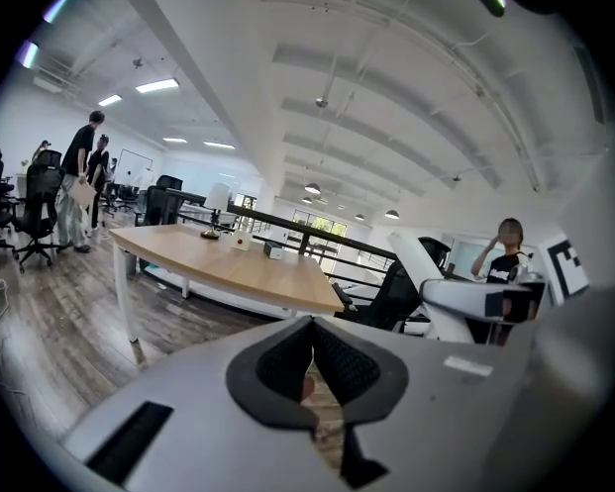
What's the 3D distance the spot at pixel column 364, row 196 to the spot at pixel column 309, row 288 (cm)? Best guess: 638.8 cm.
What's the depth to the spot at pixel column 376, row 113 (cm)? Estimated at 232.7 cm.
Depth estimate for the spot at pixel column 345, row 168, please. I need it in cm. Close to 491.7 cm.
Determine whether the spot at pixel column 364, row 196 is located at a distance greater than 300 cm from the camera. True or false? true
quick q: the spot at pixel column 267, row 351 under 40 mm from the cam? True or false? false
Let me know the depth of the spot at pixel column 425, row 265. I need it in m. 0.141 m.
